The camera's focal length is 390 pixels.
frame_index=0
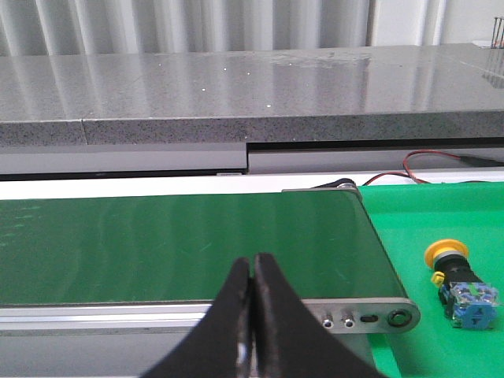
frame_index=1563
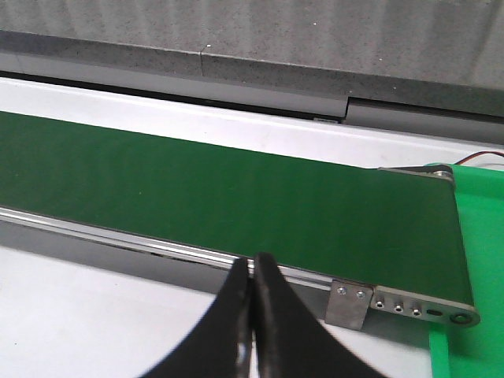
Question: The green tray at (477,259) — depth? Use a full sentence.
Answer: In camera coordinates, the green tray at (477,259) has a depth of 41.8 centimetres.

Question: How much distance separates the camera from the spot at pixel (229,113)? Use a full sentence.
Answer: The camera is separated from the spot at pixel (229,113) by 63.1 centimetres.

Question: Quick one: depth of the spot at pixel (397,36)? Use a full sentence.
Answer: In camera coordinates, the spot at pixel (397,36) has a depth of 61.5 centimetres.

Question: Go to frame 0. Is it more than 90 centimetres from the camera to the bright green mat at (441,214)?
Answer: no

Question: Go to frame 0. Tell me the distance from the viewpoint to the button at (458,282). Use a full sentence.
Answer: The button at (458,282) has a depth from the camera of 32.1 centimetres.

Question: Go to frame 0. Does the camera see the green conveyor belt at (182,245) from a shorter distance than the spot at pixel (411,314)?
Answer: no

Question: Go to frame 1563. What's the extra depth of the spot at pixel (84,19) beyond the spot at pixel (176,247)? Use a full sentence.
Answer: The depth of the spot at pixel (84,19) exceeds that of the spot at pixel (176,247) by 31.4 centimetres.

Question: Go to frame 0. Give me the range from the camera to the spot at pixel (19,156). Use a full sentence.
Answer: The spot at pixel (19,156) is at a depth of 56.3 centimetres.

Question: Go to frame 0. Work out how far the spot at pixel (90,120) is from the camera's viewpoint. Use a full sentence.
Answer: Along the camera's viewing axis, the spot at pixel (90,120) is 52.8 centimetres out.

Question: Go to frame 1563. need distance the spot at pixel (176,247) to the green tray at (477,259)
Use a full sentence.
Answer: The straight-line distance between the spot at pixel (176,247) and the green tray at (477,259) is 31.7 centimetres.

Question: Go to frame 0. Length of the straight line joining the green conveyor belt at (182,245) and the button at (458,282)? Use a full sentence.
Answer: The real-world distance between the green conveyor belt at (182,245) and the button at (458,282) is approximately 22.9 centimetres.

